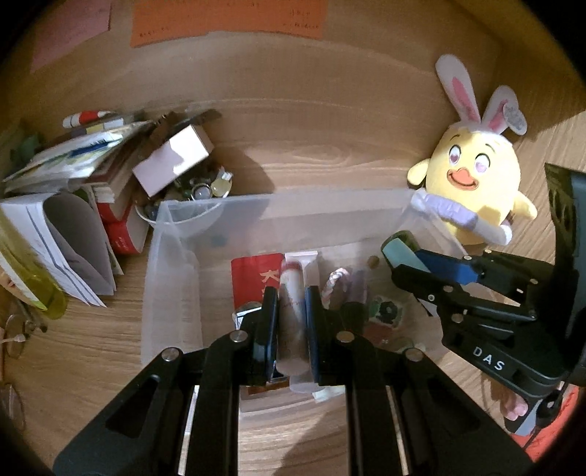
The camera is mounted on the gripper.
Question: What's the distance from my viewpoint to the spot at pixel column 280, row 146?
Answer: About 26.4cm

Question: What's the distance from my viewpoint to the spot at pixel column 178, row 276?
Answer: About 16.4cm

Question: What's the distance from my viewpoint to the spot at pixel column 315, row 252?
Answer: About 23.6cm

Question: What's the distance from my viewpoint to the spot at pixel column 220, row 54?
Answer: About 16.6cm

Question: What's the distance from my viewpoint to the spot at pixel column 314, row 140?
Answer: About 26.7cm

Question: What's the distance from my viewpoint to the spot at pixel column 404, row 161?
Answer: About 31.6cm

